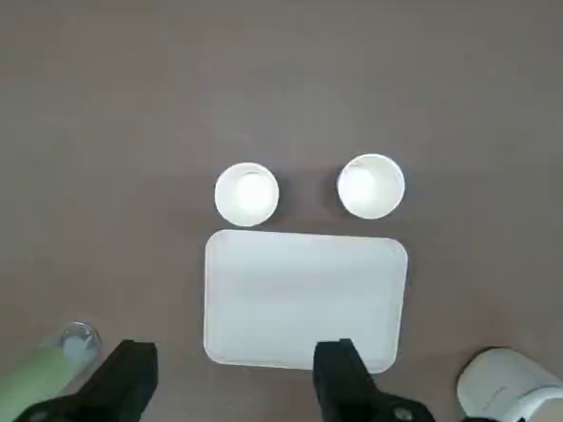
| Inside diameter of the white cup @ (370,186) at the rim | 6.9 cm |
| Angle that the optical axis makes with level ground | 84 deg |
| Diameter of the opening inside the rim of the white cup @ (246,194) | 7.3 cm |
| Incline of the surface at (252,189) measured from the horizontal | 6 deg |
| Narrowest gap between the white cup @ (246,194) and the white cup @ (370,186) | 8.7 cm |
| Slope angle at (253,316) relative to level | 0 deg |
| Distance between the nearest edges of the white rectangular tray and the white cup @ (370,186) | 3.9 cm |
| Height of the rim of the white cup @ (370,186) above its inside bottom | 10.2 cm |
